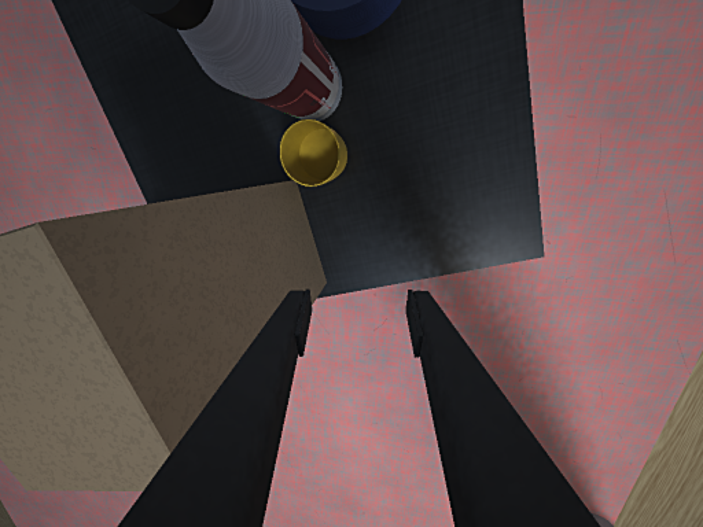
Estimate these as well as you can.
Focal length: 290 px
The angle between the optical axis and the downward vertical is 22 deg.
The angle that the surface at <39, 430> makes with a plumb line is 90 deg.
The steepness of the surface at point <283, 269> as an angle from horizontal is 90 deg.
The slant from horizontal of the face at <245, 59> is 68 deg.
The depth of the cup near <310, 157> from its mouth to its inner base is 39 mm.
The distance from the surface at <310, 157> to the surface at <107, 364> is 222 mm.
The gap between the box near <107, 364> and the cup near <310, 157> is 12 mm.
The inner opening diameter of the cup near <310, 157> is 48 mm.
